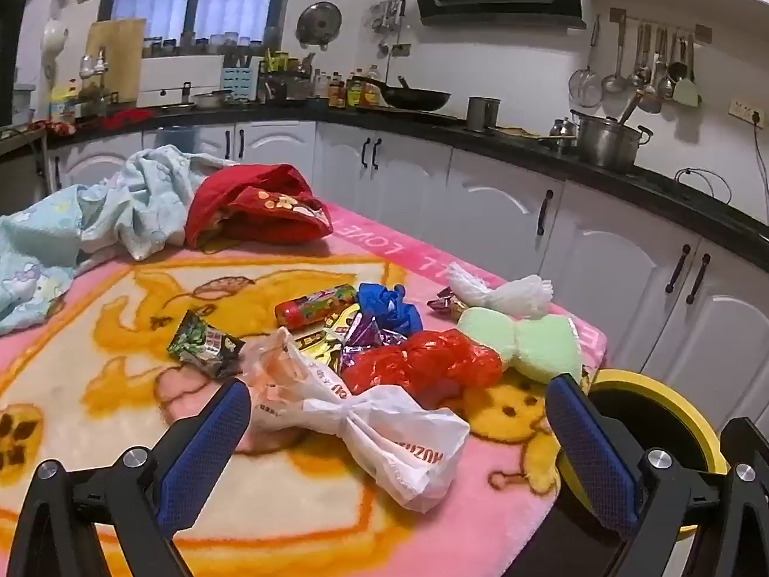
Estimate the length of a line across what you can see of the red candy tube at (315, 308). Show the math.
Physical size ≈ 9.1 cm
Edge pixels: (276, 320), (356, 296)
Size in the image = √((356 − 276)² + (320 − 296)²) = 84 px
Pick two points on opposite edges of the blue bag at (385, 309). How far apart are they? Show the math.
Physical size ≈ 6.5 cm
Edge pixels: (359, 308), (418, 311)
Size in the image = √((418 − 359)² + (311 − 308)²) = 59 px
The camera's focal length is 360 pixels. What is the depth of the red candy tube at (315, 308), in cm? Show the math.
Depth = focal length × physical size ÷ size in the image = 360 × 9.1 ÷ 84 = 39.0 cm
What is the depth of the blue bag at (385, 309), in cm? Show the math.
Depth = focal length × physical size ÷ size in the image = 360 × 6.5 ÷ 59 = 39.7 cm
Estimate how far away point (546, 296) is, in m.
0.348
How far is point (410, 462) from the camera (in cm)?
20.2
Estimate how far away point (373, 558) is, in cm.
17.2
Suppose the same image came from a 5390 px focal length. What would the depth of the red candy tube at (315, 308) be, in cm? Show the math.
Depth = focal length × physical size ÷ size in the image = 5390 × 9.1 ÷ 84 = 583.9 cm
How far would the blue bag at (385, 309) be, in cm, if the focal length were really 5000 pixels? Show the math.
Depth = focal length × physical size ÷ size in the image = 5000 × 6.5 ÷ 59 = 550.8 cm
